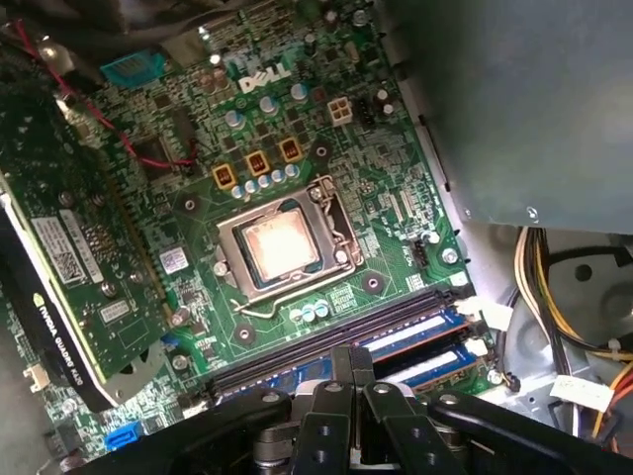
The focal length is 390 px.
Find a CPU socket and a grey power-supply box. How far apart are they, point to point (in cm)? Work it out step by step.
CPU socket: pixel (281, 241), depth ≈ 20.4 cm
Grey power-supply box: pixel (514, 98), depth ≈ 12.6 cm
Difference in the image plane ≈ 9.5 cm
Depth difference = 20.4 − 12.6 = 7.8 cm
Straight-line distance = √(difference in the image plane² + depth difference²) = √(9.5² + 7.8²) = 12.3 cm
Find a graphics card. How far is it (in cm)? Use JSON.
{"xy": [70, 268], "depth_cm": 14.7}
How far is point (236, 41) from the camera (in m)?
0.201
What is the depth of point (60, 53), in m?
0.177
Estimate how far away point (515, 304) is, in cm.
22.1
